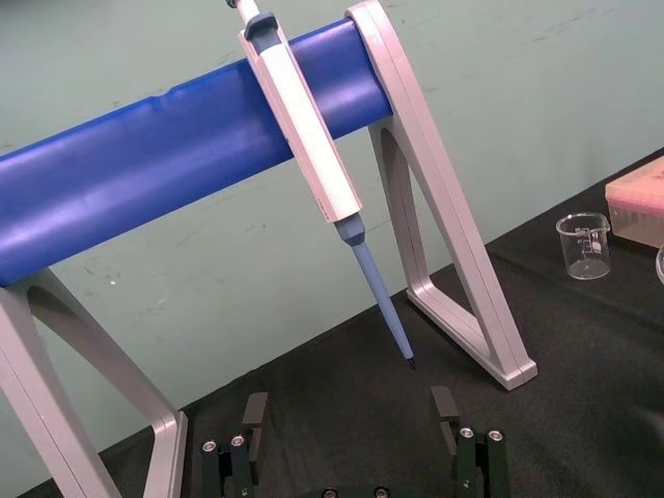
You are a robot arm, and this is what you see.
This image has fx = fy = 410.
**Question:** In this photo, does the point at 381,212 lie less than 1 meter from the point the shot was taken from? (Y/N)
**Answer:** Y

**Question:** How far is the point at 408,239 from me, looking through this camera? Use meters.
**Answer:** 0.350 meters

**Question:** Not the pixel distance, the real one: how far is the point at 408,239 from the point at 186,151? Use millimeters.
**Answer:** 188 millimeters

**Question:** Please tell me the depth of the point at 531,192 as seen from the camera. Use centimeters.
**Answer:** 80.6 centimeters

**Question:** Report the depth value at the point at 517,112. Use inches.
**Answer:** 29.6 inches

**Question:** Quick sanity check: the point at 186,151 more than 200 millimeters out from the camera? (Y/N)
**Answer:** Y

